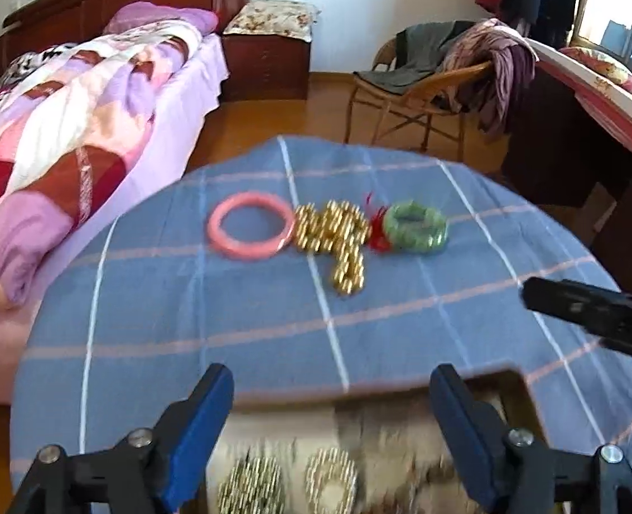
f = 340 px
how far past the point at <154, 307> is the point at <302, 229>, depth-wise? 6.1 centimetres
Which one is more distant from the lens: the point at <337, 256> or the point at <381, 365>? the point at <337, 256>
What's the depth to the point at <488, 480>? 5.8 centimetres
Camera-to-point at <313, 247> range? 29.0 centimetres
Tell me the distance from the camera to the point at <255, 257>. 28.4 centimetres
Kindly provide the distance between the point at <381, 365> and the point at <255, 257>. 13.5 centimetres
